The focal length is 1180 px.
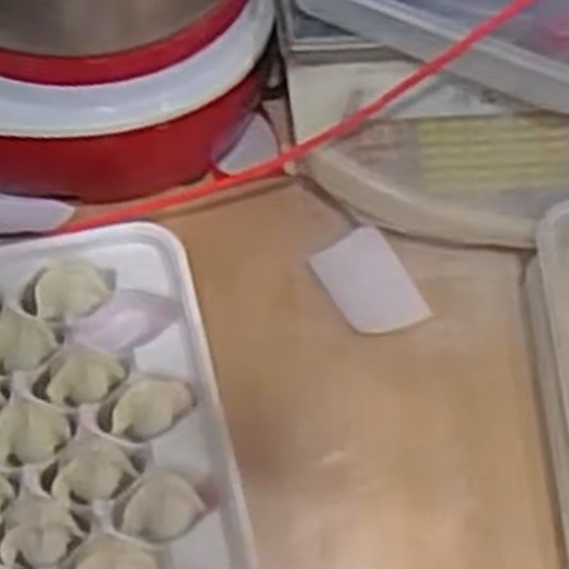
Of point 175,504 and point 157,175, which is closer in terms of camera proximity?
point 175,504

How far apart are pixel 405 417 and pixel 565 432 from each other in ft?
0.330

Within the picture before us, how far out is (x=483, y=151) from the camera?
731 millimetres

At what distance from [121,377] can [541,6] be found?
32.0cm

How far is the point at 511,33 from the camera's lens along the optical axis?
650mm

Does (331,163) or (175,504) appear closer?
(175,504)

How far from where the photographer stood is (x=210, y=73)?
725 mm

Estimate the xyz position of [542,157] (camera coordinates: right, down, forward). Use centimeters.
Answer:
(15.8, -7.9, 72.8)

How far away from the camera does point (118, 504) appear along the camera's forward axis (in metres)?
0.638

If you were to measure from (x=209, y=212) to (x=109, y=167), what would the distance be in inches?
3.08

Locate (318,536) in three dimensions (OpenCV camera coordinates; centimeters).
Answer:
(1.8, 13.8, 65.5)

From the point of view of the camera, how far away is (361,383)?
0.713 metres

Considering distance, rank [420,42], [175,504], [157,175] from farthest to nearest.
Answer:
[157,175]
[420,42]
[175,504]

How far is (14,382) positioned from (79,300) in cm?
7.3

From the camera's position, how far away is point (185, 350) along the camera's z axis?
0.695 meters

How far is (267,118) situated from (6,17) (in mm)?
247

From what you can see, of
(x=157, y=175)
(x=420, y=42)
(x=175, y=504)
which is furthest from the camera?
(x=157, y=175)

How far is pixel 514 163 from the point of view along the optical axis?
0.729m

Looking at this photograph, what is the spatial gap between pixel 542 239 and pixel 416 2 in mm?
159

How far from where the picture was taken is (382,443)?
26.99 inches

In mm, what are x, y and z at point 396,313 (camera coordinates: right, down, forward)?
(69, 18, 737)

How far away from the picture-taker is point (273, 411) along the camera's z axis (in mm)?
695
